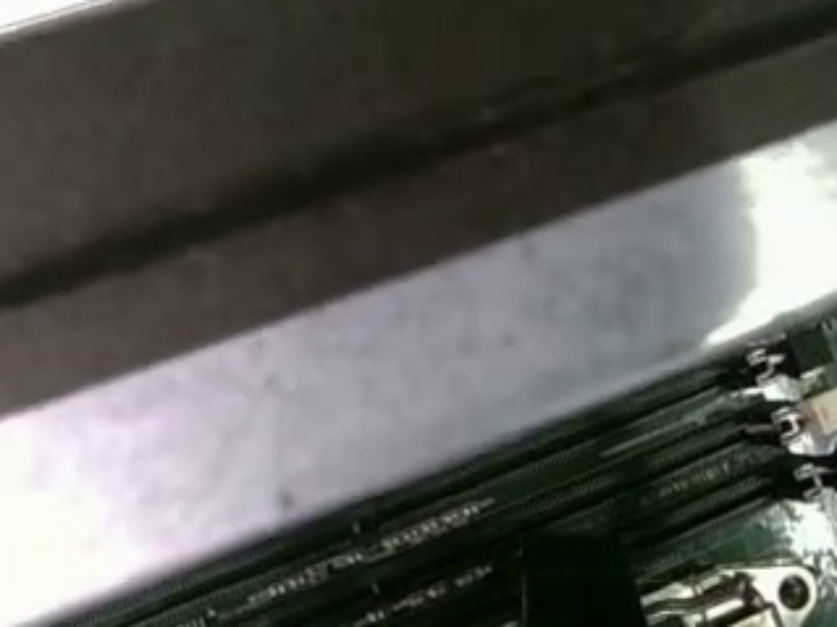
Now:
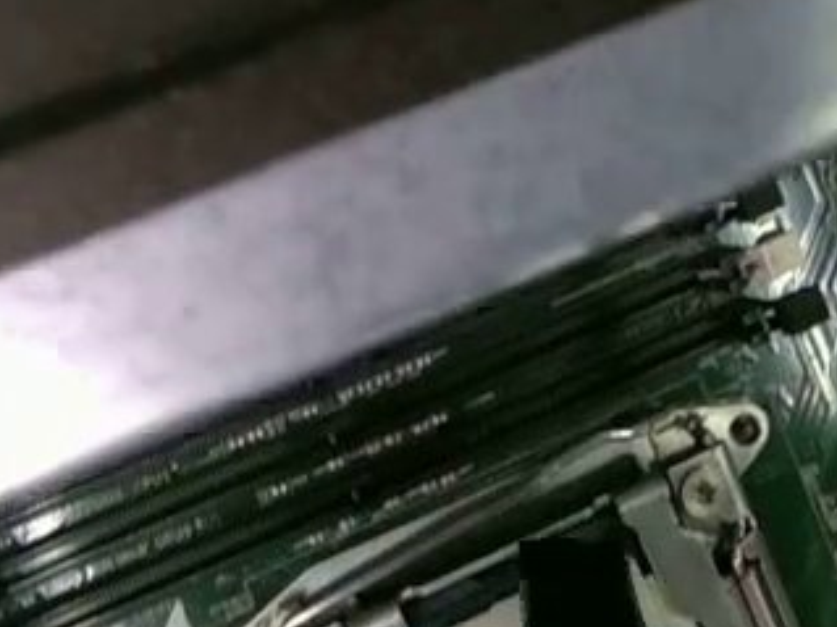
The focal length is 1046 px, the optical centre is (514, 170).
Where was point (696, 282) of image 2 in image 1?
[744, 435]
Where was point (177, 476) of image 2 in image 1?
[213, 624]
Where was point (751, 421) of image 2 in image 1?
[799, 583]
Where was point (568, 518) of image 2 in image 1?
out of view
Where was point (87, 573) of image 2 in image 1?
out of view
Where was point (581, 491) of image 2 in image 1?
out of view
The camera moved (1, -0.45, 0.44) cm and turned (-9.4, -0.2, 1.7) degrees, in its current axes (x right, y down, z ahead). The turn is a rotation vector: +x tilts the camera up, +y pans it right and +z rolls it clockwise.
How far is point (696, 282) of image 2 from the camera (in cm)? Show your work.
Match in image 1: (744, 435)
Lens distortion: small
With the camera's turn undone = (744, 435) rotated by (9.4, 0.2, -1.7) degrees = (747, 252)
Disparity in x = 747 − 696 = 51 px
Pixels from centre = 747 − 514 = 233 px
Depth = (focal length × move right − pixels from centre × move ahead) ÷ disparity = (1046 × 1 − 233 × 0.44) ÷ 51 = (1046 − 102.52) ÷ 51 = 943.48 ÷ 51 = 18.5 cm
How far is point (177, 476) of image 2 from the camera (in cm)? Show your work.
Match in image 1: (213, 624)
Lens distortion: small
With the camera's turn undone = (213, 624) rotated by (9.4, 0.2, -1.7) degrees = (244, 440)
Disparity in x = 244 − 177 = 67 px
Pixels from centre = 244 − 514 = -270 px
Depth = (focal length × move right − pixels from centre × move ahead) ÷ disparity = (1046 × 1 − (-270) × 0.44) ÷ 67 = (1046 − (-118.8)) ÷ 67 = 1164.8 ÷ 67 = 17.4 cm
